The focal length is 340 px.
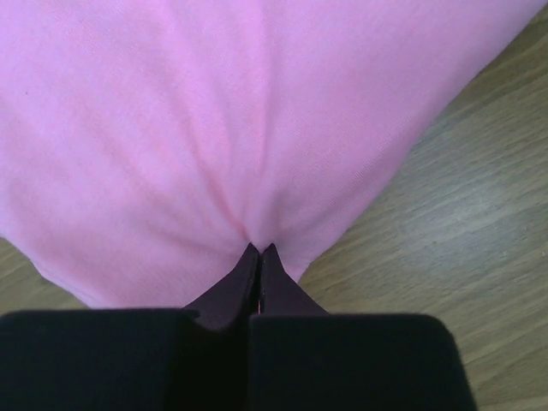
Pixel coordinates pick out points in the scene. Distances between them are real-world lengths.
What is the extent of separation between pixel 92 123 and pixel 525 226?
189 millimetres

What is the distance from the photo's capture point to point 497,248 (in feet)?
0.478

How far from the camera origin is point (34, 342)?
32mm

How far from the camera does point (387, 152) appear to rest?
135mm

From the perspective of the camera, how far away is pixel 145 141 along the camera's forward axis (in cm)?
13.8

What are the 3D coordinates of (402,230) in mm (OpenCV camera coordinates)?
(56, 9, 149)

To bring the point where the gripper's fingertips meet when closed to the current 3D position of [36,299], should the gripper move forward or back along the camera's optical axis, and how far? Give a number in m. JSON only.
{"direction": "forward", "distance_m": 0.022}

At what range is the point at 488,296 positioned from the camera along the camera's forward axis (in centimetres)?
15.0

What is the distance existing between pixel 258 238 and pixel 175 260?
1.52 inches

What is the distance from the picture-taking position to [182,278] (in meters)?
0.147

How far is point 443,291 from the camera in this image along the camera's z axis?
0.151 m

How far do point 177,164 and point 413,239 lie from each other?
107 millimetres

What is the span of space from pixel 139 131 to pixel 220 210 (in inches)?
1.83

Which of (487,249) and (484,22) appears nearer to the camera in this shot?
(484,22)

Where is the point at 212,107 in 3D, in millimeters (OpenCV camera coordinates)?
(-26, -42, 136)

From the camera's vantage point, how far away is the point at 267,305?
80 millimetres

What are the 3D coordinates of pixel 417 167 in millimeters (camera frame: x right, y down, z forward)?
(61, -18, 144)

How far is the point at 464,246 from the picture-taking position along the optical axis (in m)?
0.147

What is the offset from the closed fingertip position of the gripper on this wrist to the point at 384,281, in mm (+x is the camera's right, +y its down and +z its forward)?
(56, 16, 4)

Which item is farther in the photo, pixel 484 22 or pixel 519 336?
pixel 519 336

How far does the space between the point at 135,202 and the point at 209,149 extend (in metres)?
0.038

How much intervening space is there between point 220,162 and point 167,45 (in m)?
0.051

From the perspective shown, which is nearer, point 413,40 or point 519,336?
point 413,40

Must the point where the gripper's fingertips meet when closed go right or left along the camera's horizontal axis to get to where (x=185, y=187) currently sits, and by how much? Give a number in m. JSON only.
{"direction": "left", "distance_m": 0.032}

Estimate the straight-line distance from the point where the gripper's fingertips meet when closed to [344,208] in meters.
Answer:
0.039
